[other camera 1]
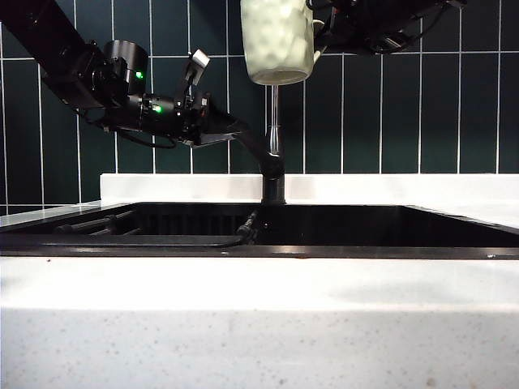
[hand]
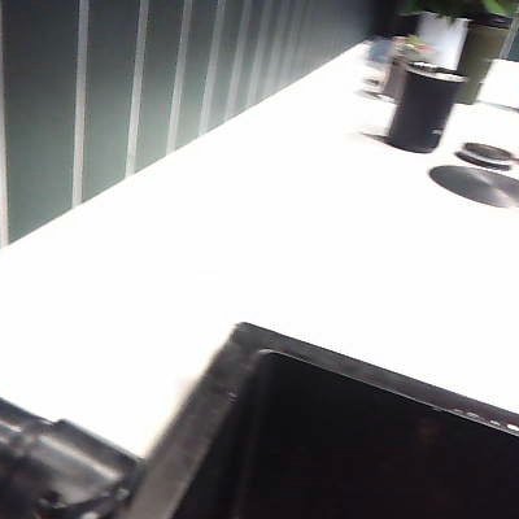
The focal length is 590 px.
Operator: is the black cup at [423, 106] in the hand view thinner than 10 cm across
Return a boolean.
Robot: true
